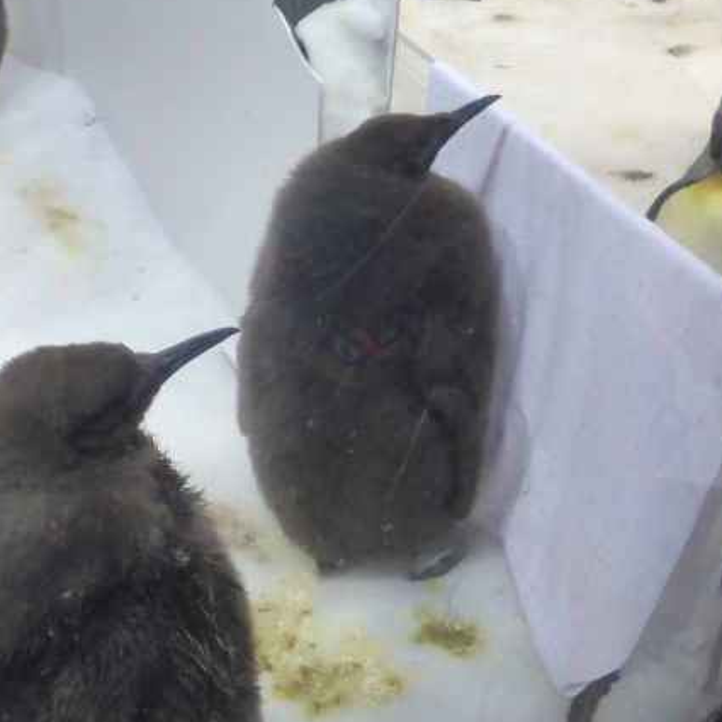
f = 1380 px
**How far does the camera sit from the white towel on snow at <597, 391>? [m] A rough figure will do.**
Estimated at 2.0 m.

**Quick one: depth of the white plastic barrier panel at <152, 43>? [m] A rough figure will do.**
I'd say 3.5 m.

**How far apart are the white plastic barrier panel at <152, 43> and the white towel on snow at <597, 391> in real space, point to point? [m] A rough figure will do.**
It comes to 1.8 m.

